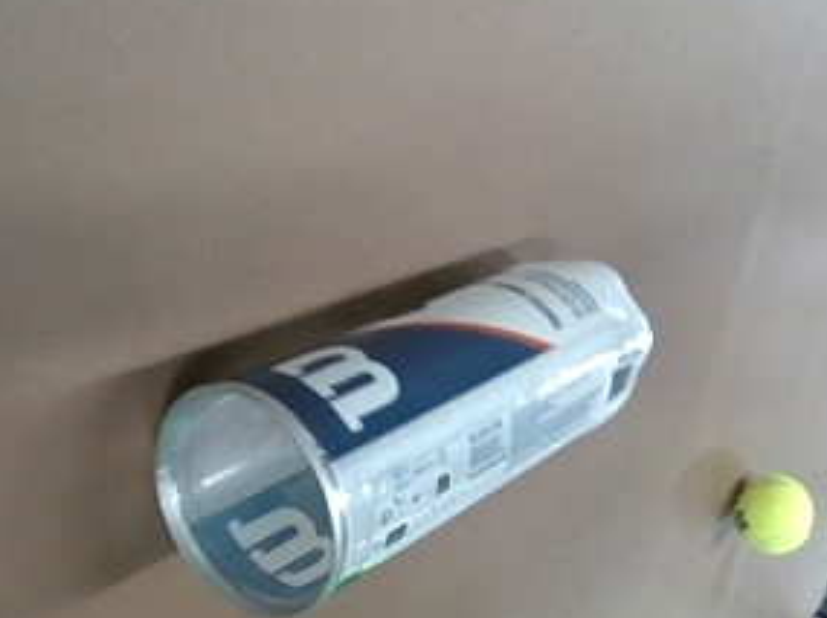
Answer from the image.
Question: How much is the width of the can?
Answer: 7.0 centimetres.

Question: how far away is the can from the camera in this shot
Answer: 33.1 centimetres.

